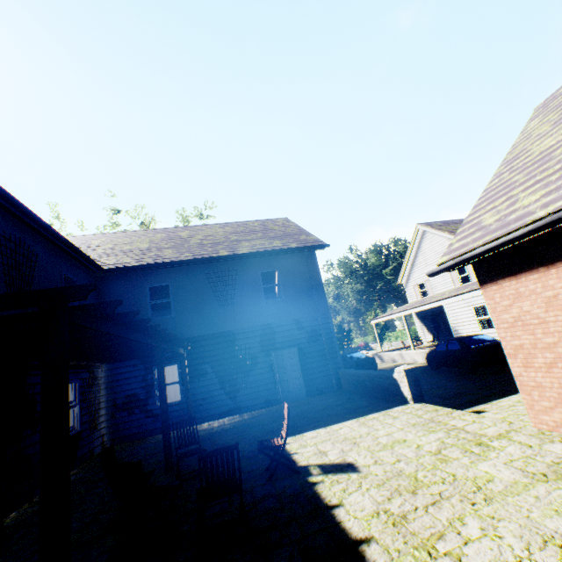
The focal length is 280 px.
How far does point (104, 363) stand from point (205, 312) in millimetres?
4315

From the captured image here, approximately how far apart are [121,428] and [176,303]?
5186mm

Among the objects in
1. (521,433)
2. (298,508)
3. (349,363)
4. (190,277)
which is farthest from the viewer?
(349,363)

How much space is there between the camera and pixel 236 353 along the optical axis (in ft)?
40.4

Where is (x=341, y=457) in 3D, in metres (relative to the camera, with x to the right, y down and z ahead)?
(1.14, 3.36, 5.34)

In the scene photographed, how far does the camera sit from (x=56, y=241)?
881 centimetres

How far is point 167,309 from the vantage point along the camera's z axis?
21828mm

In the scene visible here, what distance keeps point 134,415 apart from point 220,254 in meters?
7.51

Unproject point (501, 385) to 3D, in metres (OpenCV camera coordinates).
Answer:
(7.77, 3.69, 9.88)

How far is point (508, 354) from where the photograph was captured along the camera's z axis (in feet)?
17.1

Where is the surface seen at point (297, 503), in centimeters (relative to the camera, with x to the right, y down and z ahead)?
(24, 322, 407)

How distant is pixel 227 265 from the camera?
1336cm

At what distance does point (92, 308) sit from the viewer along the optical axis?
360 cm

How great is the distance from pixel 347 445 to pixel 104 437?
9.58 meters

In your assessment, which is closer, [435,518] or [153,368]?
[435,518]

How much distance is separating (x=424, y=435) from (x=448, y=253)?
3820 millimetres

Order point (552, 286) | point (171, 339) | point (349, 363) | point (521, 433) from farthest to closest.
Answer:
point (349, 363) → point (171, 339) → point (521, 433) → point (552, 286)

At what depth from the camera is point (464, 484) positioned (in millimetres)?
3719

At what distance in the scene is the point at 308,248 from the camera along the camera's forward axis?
14.0m

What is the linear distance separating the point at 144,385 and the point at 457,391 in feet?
39.6

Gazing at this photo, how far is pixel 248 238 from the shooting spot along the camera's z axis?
51.6 ft

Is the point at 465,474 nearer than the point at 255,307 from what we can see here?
Yes

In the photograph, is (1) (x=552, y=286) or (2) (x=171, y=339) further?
(2) (x=171, y=339)
